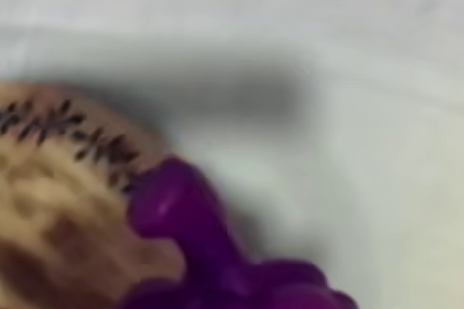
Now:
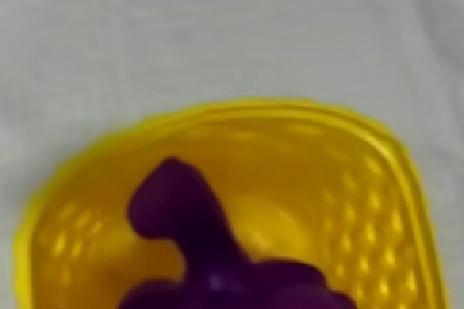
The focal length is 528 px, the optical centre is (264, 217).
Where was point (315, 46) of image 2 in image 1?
out of view
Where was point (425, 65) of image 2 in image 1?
out of view
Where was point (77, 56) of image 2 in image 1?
out of view
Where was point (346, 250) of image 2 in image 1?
out of view
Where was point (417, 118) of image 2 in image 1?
out of view
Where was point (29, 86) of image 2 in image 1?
out of view
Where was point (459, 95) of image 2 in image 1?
out of view
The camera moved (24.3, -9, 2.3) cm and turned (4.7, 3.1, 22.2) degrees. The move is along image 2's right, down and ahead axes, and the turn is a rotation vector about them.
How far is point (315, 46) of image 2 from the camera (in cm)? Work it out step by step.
Same point in image 1: out of view, so can't triangulate
Depth ~ 34.0 cm
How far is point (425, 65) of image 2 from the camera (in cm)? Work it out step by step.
Same point in image 1: out of view, so can't triangulate
Depth ~ 35.2 cm
